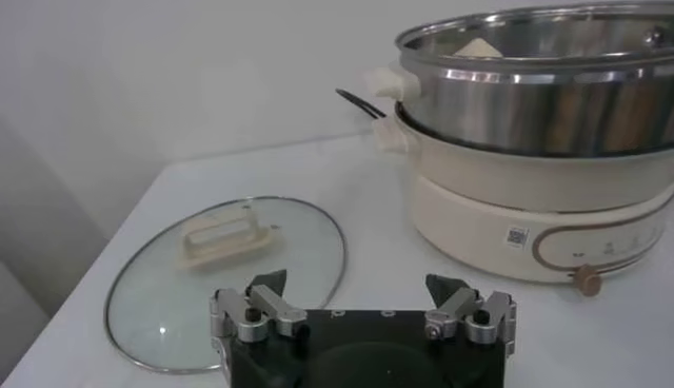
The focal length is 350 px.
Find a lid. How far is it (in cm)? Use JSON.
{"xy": [263, 234], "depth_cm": 41.0}
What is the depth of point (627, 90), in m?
0.233
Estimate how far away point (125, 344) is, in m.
0.330
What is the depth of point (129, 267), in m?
0.430
